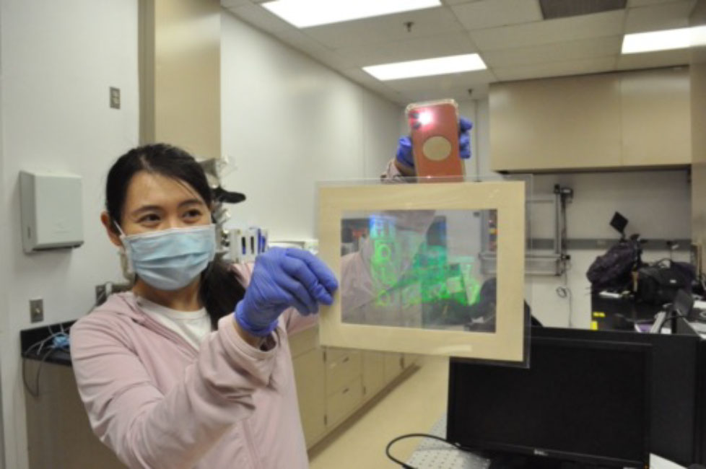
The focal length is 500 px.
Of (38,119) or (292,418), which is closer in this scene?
(292,418)

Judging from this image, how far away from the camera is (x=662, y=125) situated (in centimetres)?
452

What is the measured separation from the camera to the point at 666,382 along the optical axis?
4.11 feet

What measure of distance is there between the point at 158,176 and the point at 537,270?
5010 millimetres

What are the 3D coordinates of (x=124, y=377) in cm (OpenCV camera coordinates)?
(-40, 25, 87)

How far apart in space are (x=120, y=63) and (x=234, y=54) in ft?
3.28

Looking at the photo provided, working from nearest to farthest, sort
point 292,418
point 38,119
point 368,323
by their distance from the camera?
1. point 368,323
2. point 292,418
3. point 38,119

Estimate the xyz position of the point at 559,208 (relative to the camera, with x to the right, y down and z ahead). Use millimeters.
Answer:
(2203, -282, 5305)

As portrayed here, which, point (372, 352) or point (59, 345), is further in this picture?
point (59, 345)

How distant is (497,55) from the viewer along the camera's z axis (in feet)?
13.5

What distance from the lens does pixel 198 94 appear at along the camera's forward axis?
2.68 metres

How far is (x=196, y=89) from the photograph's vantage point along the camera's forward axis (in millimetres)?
2678

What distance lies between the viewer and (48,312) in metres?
2.10

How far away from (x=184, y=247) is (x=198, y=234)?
0.04m

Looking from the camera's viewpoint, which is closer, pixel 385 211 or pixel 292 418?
pixel 385 211

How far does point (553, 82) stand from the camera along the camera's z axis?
488 cm

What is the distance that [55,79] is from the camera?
211cm

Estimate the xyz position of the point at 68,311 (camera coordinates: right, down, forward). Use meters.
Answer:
(-1.25, 0.34, 2.18)

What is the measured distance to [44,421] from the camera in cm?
204

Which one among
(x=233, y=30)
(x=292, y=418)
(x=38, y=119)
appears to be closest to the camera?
(x=292, y=418)

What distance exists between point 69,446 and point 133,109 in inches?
60.9

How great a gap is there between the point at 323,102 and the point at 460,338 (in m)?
3.95

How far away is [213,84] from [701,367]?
2568 millimetres
